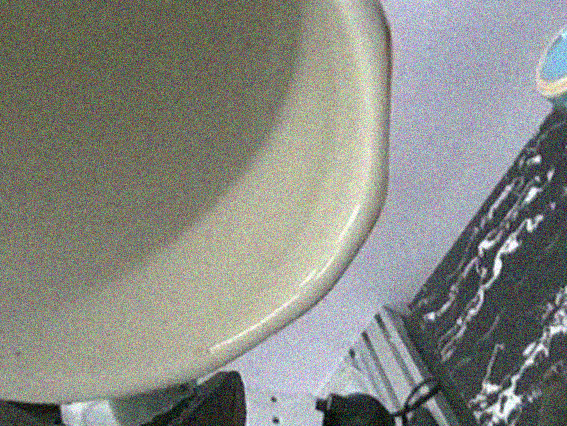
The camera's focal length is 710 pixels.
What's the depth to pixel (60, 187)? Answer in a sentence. From the viewpoint of this photo, pixel (60, 187) is 5.3 inches away.
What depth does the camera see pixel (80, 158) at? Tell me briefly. The photo places pixel (80, 158) at a depth of 5.6 inches.
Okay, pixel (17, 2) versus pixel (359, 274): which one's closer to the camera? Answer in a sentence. Looking at pixel (17, 2) and pixel (359, 274), the camera sits closer to pixel (17, 2).
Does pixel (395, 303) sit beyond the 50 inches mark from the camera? No
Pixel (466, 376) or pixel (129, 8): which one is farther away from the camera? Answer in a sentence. In this photo, of pixel (466, 376) and pixel (129, 8), the more distant one is pixel (466, 376).
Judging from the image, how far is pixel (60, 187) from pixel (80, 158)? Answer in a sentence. The vector from pixel (60, 187) to pixel (80, 158) has a length of 0.3 inches.
